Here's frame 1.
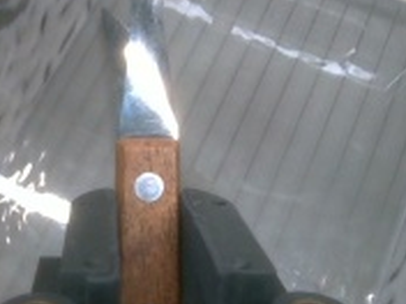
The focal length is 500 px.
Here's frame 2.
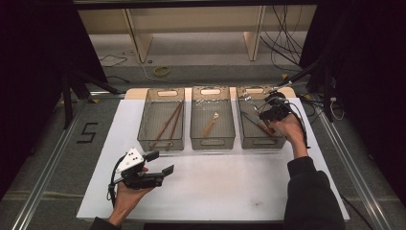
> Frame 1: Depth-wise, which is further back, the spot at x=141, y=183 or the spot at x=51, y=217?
The spot at x=51, y=217.
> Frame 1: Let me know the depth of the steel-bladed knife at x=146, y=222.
8.7cm.
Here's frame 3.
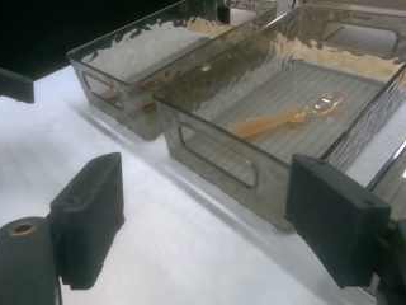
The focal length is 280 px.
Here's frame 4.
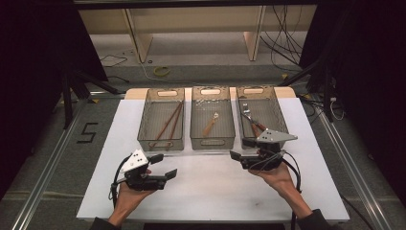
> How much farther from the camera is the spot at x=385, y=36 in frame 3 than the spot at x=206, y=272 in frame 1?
25.7cm.
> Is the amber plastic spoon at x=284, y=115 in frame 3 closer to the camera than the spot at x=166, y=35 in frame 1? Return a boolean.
False
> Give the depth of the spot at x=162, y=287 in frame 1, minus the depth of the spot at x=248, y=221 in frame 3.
-14.8cm.
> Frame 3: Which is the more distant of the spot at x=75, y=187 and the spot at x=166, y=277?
The spot at x=166, y=277.
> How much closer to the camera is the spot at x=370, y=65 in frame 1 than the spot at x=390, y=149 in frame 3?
4.7cm.
